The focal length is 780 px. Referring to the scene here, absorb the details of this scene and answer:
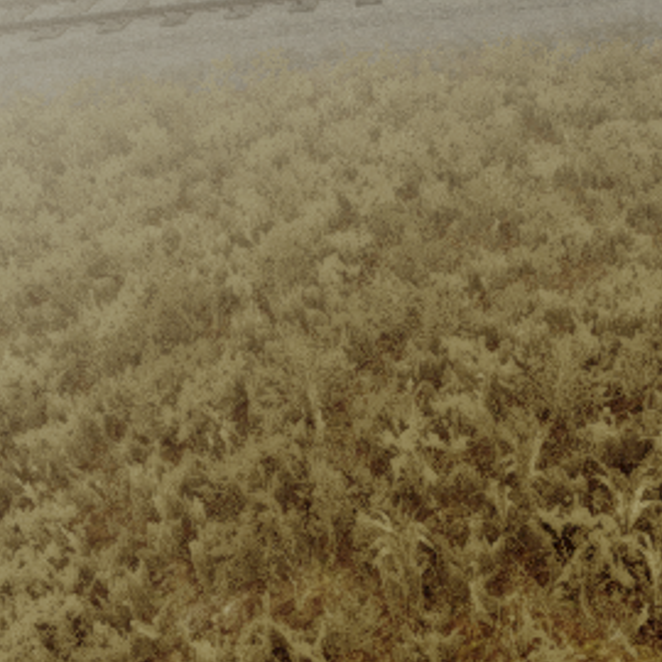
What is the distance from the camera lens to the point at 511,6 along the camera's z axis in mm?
10939

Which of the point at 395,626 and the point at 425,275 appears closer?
the point at 395,626

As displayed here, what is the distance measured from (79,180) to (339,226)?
11.0ft

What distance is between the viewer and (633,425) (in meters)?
5.33

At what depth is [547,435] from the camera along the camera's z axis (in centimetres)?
534

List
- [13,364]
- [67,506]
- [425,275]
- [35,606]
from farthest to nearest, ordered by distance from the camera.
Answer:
1. [425,275]
2. [13,364]
3. [67,506]
4. [35,606]

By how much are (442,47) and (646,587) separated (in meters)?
7.92

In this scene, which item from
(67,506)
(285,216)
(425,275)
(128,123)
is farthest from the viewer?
(128,123)

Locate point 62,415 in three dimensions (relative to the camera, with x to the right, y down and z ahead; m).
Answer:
(-2.09, 0.60, 6.49)

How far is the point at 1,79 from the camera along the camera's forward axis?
38.6 feet

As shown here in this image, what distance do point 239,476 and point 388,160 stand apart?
13.5 ft

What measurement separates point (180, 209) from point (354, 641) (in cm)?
554

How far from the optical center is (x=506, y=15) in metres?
10.8

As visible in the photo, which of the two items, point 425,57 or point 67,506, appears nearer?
point 67,506

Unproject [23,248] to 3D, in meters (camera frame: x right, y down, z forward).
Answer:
(-3.15, -0.89, 8.16)

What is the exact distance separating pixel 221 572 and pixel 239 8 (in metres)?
9.74

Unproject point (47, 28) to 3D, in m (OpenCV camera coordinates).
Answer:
(-4.82, -5.16, 12.76)

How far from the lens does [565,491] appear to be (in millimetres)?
5231

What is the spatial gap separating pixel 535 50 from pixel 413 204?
12.8 feet

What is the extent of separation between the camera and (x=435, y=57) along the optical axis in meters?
10.4

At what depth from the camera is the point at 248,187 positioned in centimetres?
872

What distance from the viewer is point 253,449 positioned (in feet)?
17.1

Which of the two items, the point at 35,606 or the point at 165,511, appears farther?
the point at 165,511
